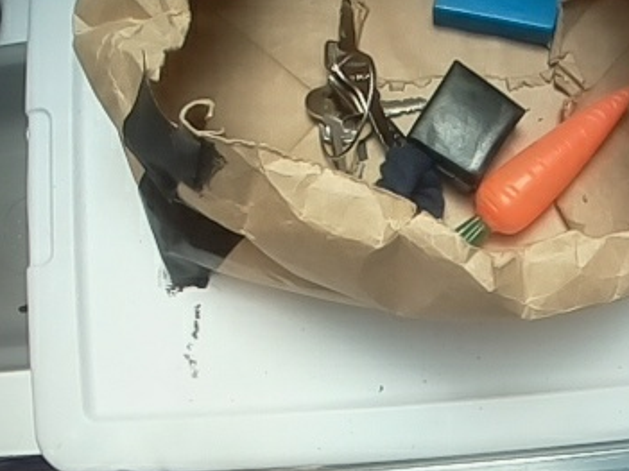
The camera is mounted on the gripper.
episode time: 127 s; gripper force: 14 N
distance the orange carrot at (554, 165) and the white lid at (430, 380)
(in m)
0.120 m
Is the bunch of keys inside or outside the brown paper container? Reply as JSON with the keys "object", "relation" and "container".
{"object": "keys", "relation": "inside", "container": "brown paper container"}
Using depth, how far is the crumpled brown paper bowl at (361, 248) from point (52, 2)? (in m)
0.281 m
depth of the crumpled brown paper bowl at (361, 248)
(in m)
0.189 m
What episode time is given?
The episode time is 127 s.
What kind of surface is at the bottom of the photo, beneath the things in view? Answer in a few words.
A white plastic surface
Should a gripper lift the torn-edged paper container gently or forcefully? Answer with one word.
Gently
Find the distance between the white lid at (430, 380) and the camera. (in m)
0.288 m
